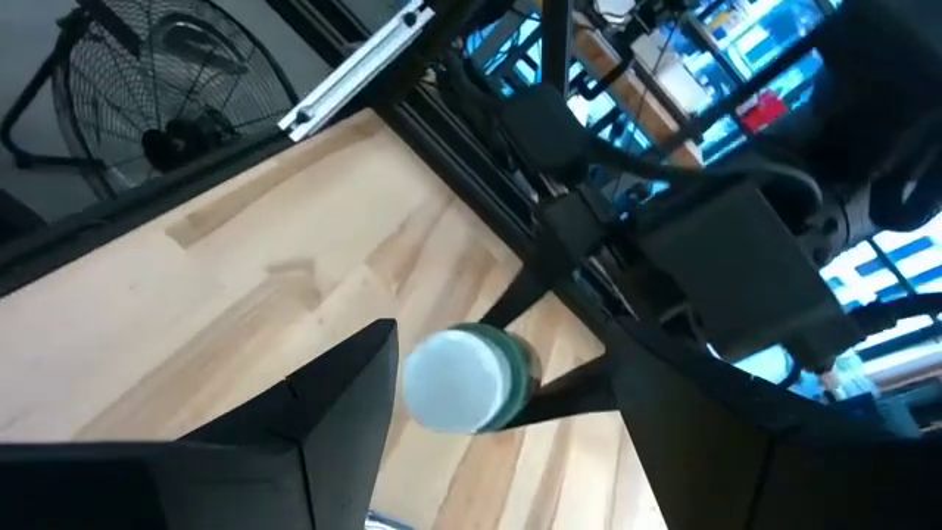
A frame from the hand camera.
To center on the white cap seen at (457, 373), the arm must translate left.
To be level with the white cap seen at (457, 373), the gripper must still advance 0.006 metres.
